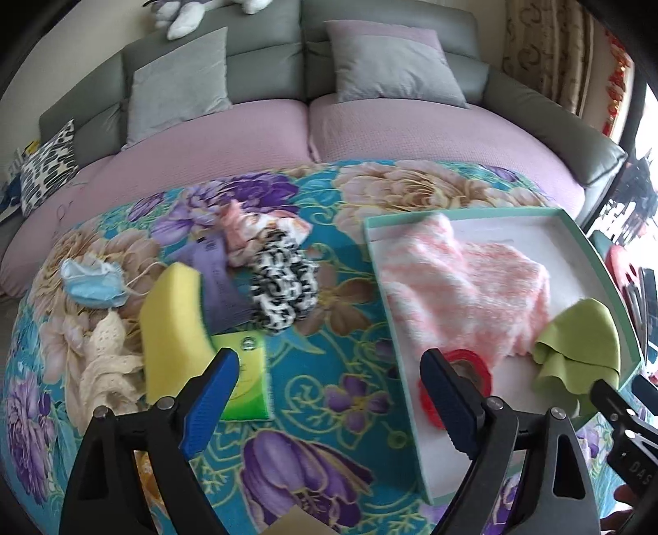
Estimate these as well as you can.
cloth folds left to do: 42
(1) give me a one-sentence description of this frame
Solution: Two black robot grippers reach over a floral-covered surface with cloths, scrunchies, a face mask and a shallow tray on it, with a sofa and cushions behind.
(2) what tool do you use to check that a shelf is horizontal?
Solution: A spirit level
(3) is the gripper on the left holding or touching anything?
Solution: No, it looks empty
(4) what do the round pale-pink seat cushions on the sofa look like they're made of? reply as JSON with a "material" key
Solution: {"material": "fabric"}
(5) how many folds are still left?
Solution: There are 42 cloth folds left to do.
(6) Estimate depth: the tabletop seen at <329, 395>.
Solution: About 16.5 centimeters.
